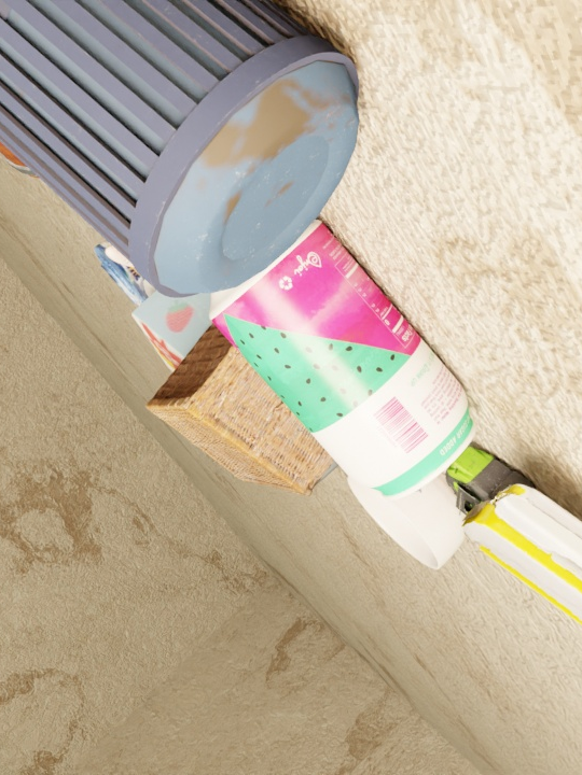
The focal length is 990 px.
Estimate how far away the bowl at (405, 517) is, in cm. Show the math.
Edge pixels: (347, 477), (439, 569)
True span ~ 10.5 cm
Apparent span = sqrt((439 - 347)**2 + (569 - 477)**2) = 130 px
Depth = focal length * true span / apparent span = 990 * 10.5 / 130 = 80.0 cm
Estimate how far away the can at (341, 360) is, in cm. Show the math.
Edge pixels: (269, 268), (443, 472)
True span ~ 16.3 cm
Apparent span = sqrt((443 - 269)**2 + (472 - 268)**2) = 268 px
Depth = focal length * true span / apparent span = 990 * 16.3 / 268 = 60.2 cm
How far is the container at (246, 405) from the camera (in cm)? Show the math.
Edge pixels: (178, 365), (321, 480)
True span ~ 14.5 cm
Apparent span = sqrt((321 - 178)**2 + (480 - 365)**2) = 184 px
Depth = focal length * true span / apparent span = 990 * 14.5 / 184 = 78.0 cm
